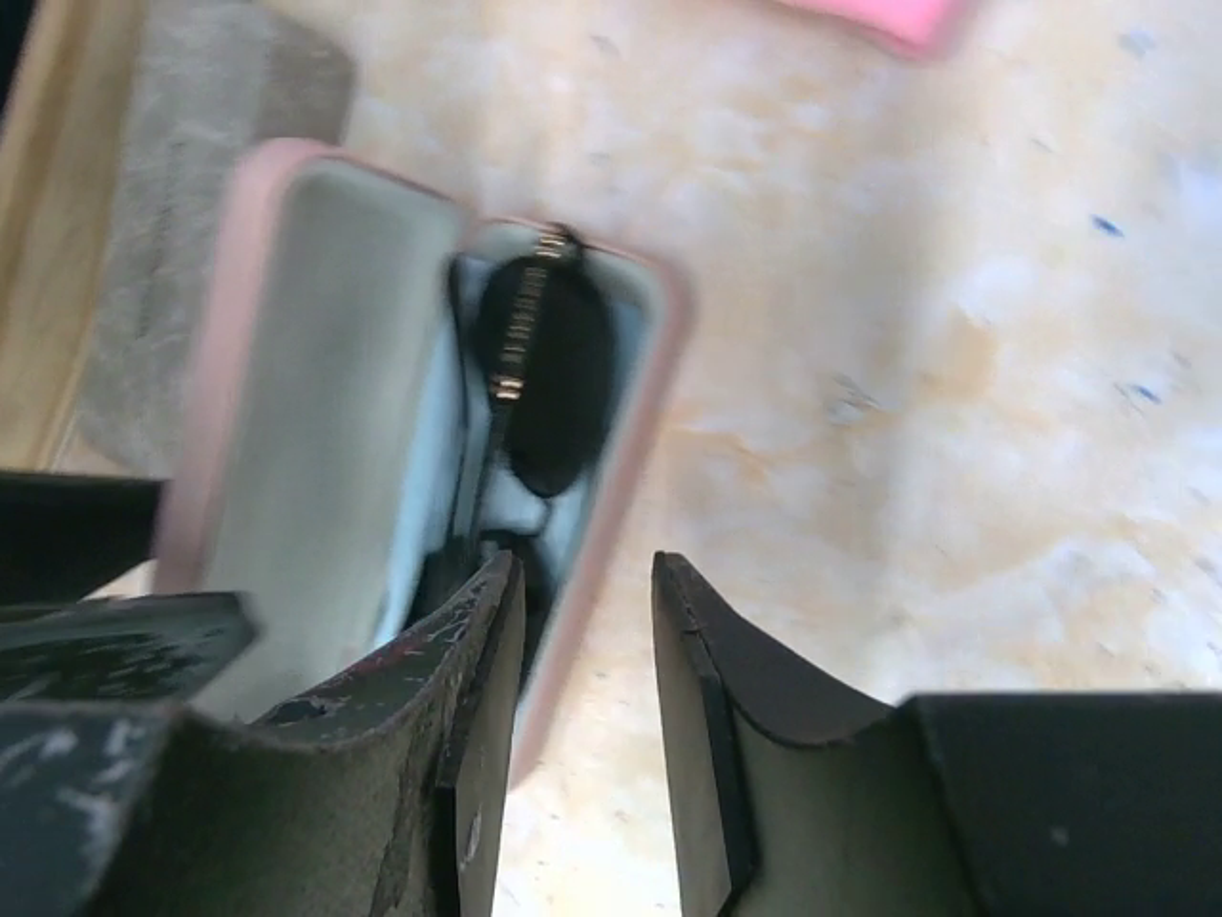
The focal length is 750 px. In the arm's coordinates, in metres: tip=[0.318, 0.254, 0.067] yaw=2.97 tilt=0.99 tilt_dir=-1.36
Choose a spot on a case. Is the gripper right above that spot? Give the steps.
Case: pixel (319, 457)
Spot straight below the gripper: (694, 545)
Offset right in the image: about -0.078 m
Offset up in the image: about 0.022 m
Image right, in the arm's axes = (cos(yaw), sin(yaw)) = (cos(2.97), sin(2.97)) = (-0.985, 0.171)
Image up, in the arm's axes = (-sin(yaw), cos(yaw)) = (-0.171, -0.985)
Move = offset right * image right + offset up * image up = -0.078 * (-0.985, 0.171) + 0.022 * (-0.171, -0.985) = (0.073, -0.035) m
Goal = tip + move = (0.318, 0.254) + (0.073, -0.035) = (0.391, 0.219) m
Distance to move = sqrt(0.073^2 + (-0.035)^2) = 0.081 m
Lined up (within 0.02 m)? 0.081 >= 0.02, so no
